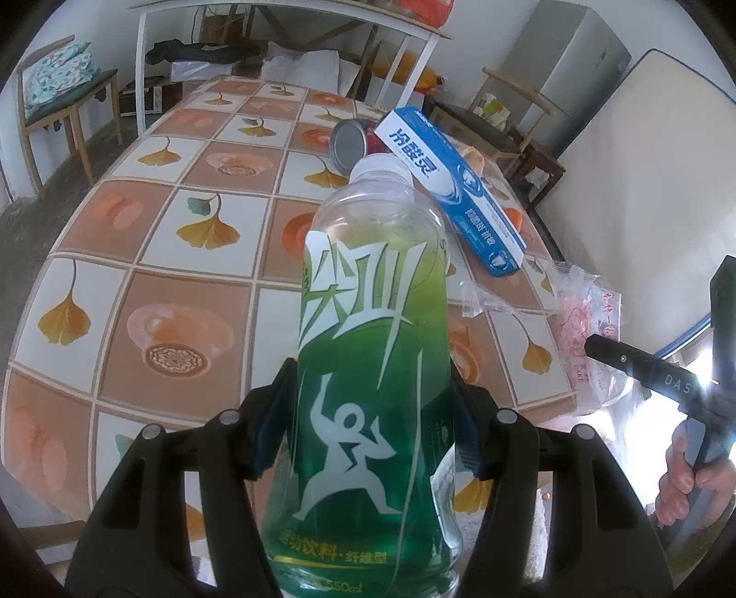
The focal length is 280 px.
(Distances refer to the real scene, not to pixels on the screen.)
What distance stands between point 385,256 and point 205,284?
0.136 metres

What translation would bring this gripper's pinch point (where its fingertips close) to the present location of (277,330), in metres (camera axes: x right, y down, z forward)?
(-0.057, -0.011, 0.039)

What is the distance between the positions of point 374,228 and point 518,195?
80.85 inches

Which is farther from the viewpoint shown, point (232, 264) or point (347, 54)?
point (347, 54)

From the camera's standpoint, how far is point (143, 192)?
0.609 ft

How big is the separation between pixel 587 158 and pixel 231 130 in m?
2.006

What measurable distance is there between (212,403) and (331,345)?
96mm

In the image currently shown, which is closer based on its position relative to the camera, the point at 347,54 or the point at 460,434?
the point at 460,434

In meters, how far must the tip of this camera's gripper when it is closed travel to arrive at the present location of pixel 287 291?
0.088

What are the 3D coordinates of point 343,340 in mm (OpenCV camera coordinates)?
(-8, 15, 88)

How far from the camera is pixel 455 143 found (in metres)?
0.513

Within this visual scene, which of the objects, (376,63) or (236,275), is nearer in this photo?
(236,275)

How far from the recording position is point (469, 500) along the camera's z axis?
0.475 ft

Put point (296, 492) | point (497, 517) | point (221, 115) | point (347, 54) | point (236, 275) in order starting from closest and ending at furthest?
1. point (497, 517)
2. point (296, 492)
3. point (236, 275)
4. point (221, 115)
5. point (347, 54)

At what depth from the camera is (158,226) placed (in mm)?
176

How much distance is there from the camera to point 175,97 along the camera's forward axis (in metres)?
1.066

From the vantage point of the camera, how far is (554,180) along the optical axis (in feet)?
4.279

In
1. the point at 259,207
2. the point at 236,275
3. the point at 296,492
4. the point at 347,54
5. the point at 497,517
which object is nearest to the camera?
the point at 497,517

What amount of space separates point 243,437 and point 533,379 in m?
0.239

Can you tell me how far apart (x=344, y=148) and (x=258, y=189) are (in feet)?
0.342

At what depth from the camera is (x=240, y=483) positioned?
0.048m

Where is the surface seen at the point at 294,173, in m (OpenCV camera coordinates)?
(-0.078, -0.126, 0.270)

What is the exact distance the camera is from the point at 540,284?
1.022 feet

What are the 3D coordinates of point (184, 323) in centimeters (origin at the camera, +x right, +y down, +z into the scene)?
(-11.5, 1.8, 14.8)

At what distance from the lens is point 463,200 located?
0.249 meters

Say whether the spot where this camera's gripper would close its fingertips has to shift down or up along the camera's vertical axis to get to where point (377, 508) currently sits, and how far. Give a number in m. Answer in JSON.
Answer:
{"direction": "down", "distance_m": 0.023}

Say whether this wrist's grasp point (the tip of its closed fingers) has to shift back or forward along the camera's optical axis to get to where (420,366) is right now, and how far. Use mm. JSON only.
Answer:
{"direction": "back", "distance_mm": 44}
